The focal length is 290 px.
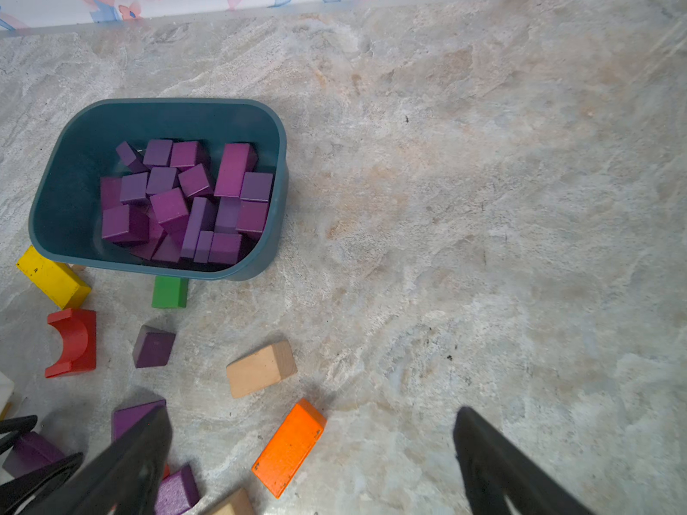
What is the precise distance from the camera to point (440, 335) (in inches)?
10.95

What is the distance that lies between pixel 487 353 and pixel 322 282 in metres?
0.163

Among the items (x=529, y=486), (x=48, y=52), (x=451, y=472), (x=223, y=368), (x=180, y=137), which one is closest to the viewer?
(x=529, y=486)

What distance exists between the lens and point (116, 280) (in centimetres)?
30.6

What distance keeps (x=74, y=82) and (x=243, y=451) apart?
53.1 cm

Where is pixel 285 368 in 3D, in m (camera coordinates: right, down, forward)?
(-0.054, 0.095, 0.260)

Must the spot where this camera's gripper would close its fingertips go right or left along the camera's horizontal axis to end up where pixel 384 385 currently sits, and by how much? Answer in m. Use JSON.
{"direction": "right", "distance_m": 0.044}

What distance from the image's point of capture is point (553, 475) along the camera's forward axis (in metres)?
0.248

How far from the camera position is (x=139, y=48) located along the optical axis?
1.333 feet

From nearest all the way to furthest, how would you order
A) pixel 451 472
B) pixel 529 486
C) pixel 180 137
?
pixel 529 486
pixel 451 472
pixel 180 137

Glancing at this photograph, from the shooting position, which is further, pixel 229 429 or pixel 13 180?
pixel 13 180

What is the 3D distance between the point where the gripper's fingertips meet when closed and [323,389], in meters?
0.186

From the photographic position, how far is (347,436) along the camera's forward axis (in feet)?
0.848

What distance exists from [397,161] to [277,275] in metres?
0.174

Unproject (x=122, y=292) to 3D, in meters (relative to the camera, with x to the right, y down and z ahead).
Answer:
(-0.247, 0.037, 0.302)

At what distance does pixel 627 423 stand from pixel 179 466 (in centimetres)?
38.5

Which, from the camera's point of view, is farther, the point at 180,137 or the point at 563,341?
the point at 180,137

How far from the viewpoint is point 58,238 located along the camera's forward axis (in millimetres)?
265

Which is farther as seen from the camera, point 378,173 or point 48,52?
point 48,52

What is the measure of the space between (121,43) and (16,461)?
511 millimetres

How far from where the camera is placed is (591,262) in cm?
29.1

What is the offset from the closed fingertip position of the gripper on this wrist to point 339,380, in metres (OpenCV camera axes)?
(0.003, 0.056, 0.175)

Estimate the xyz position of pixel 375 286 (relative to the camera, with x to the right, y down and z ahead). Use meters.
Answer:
(0.030, 0.027, 0.290)

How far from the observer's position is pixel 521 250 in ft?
0.972

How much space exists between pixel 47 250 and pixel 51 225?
0.084ft

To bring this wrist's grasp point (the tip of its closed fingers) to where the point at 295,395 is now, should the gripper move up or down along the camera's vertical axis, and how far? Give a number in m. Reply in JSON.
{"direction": "down", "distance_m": 0.070}

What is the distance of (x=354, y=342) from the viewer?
0.278 m
